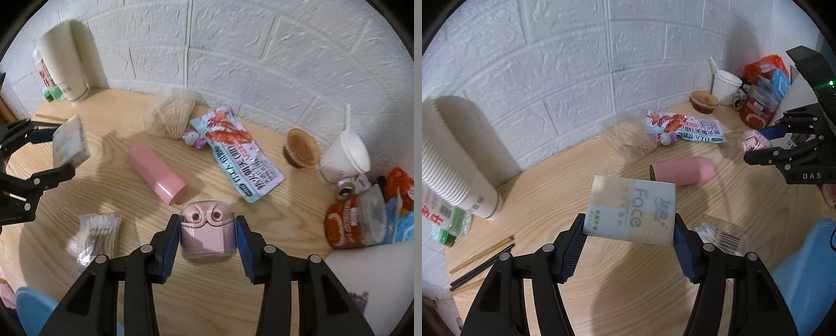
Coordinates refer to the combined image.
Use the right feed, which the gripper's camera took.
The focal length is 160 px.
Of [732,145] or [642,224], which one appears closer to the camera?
[642,224]

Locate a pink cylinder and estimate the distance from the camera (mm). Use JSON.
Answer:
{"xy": [682, 172], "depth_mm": 199}

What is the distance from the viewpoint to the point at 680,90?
0.297 meters

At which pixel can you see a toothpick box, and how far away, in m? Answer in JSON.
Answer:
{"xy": [629, 137], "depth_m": 0.258}

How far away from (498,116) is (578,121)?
12.9 centimetres

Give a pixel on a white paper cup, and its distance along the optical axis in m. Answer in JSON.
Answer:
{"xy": [726, 88], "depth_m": 0.281}

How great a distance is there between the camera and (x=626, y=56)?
0.190m

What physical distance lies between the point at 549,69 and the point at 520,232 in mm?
224

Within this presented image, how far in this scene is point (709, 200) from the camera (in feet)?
0.661

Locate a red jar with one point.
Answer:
(758, 111)

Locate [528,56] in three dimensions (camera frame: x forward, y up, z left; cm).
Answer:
(12.2, 13.9, 11.8)

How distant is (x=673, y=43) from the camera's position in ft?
0.649

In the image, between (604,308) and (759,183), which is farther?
(759,183)

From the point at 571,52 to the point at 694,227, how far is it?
0.274 m

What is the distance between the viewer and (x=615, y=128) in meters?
0.271

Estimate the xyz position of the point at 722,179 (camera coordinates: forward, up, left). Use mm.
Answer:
(219, -9, -149)

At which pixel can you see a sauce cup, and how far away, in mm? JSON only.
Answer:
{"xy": [704, 102], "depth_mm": 299}

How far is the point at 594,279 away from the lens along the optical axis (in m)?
0.150

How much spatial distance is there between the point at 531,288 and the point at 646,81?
36.2 cm

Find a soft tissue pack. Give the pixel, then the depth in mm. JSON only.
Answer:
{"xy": [631, 207], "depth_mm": 103}

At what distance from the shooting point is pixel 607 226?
98 millimetres

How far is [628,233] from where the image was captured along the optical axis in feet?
0.316

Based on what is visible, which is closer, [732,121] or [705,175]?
[705,175]
